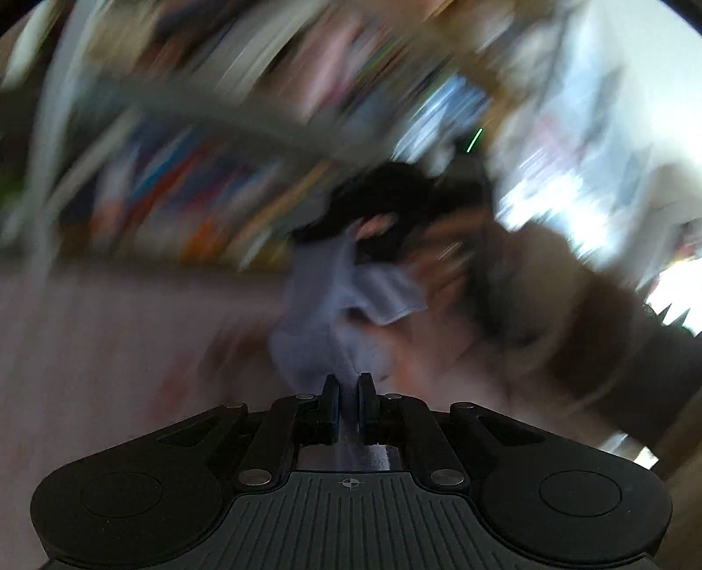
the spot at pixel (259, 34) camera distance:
32.3 centimetres
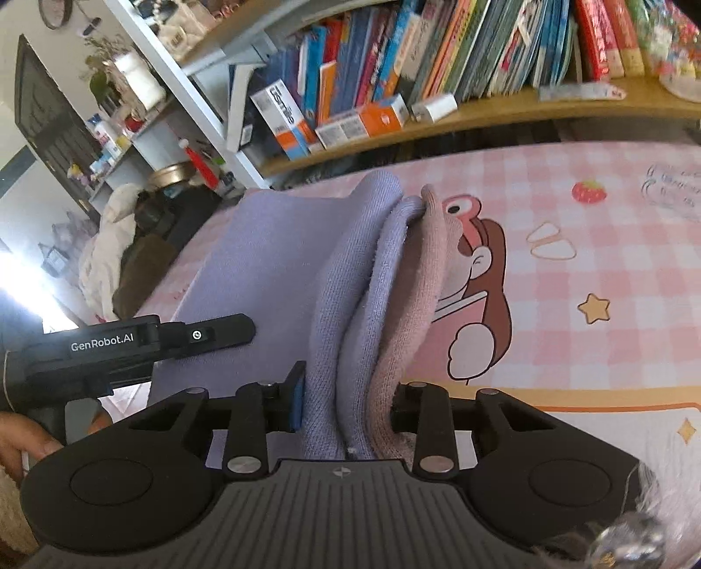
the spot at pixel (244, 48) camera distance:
59.0 centimetres
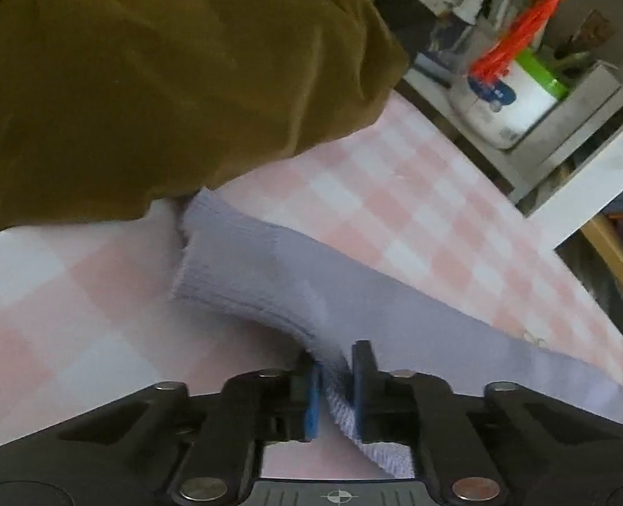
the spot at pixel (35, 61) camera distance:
13.7 centimetres
